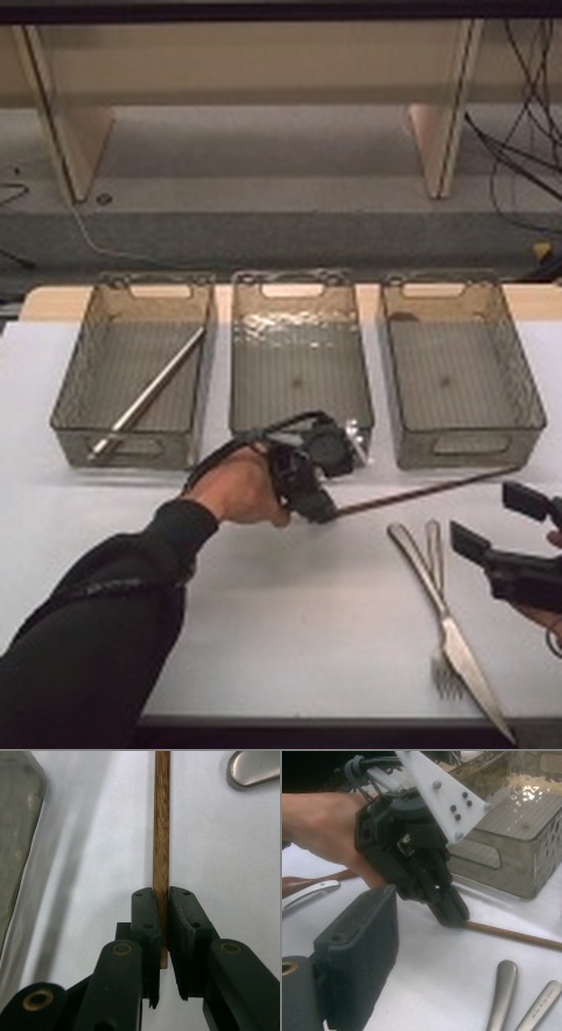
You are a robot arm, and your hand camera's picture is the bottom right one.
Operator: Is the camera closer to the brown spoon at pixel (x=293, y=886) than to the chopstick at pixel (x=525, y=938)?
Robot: no
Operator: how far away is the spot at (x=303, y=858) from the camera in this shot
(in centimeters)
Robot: Its depth is about 48.5 cm.
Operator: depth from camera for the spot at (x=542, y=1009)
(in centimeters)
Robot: I'd say 21.6 cm.
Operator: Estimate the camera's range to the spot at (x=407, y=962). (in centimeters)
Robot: Somewhere near 28.8 cm.
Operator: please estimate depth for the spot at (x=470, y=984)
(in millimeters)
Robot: Roughly 253 mm.
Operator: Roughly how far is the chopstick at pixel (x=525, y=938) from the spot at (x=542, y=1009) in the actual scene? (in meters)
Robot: ~0.070 m
